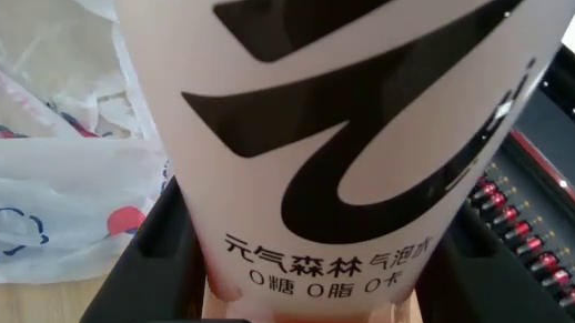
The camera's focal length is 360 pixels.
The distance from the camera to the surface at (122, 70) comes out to 37.3 centimeters.
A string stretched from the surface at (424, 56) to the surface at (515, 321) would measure 5.4 centimeters.
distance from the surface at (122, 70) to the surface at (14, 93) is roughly 13.3 centimeters
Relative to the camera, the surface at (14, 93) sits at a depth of 25.1 centimeters.
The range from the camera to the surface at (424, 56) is 4.3 centimeters.
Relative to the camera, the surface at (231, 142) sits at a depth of 5.3 centimeters.
